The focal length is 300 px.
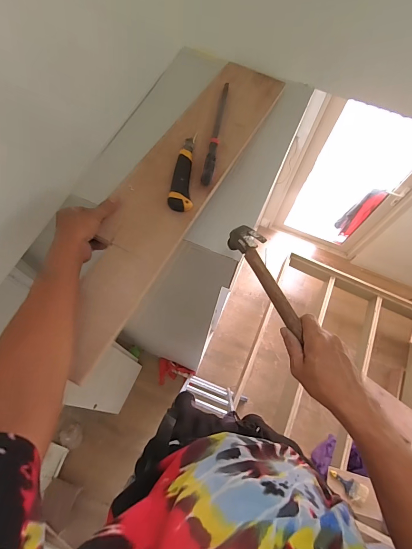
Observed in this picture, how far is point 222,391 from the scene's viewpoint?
2.19m

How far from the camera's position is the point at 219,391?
218.1 cm

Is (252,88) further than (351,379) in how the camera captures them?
Yes

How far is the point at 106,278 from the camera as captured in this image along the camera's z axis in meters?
0.46

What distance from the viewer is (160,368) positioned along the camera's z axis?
7.777ft

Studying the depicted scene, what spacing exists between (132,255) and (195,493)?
328 millimetres

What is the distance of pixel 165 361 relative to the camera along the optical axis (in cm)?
238.6

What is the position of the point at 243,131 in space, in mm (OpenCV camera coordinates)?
(78, -295, 629)

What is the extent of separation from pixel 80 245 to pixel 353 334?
227.5 cm

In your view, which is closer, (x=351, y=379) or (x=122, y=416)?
(x=351, y=379)

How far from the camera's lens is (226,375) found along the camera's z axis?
2.46m

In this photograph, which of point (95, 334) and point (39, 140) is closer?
point (95, 334)

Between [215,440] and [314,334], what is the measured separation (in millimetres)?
212

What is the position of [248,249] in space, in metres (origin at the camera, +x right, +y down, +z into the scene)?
(0.064, -0.037, 0.455)

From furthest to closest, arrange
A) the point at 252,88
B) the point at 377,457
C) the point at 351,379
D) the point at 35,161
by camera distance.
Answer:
the point at 252,88, the point at 35,161, the point at 351,379, the point at 377,457

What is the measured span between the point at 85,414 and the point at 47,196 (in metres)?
2.14

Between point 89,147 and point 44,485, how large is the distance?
2.30 metres

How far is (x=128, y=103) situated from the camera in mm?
667

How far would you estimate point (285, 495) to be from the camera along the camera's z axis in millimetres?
343

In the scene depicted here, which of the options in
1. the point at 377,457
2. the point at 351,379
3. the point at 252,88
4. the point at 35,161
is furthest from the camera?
the point at 252,88

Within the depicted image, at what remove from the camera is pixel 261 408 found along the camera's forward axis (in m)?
2.33

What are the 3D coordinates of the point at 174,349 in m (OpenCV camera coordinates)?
(-0.233, 0.552, 2.242)

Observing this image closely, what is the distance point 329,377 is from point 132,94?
674 millimetres
